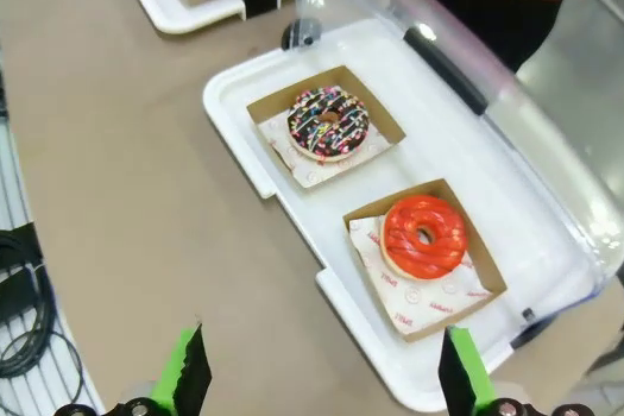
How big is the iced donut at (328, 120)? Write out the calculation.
True span: about 9.0 cm
Edge pixels: (293, 106), (363, 141)
Span in the image = sqrt((363 - 293)^2 + (141 - 106)^2) = 78 px
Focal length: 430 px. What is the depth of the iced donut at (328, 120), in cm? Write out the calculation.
Distance = focal length * true span / span in the image = 430 * 9.0 / 78 = 49.6 cm
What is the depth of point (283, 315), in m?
0.425
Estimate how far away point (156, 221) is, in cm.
45.4
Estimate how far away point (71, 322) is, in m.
0.401
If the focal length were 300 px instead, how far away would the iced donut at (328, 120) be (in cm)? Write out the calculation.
Distance = focal length * true span / span in the image = 300 * 9.0 / 78 = 34.6 cm
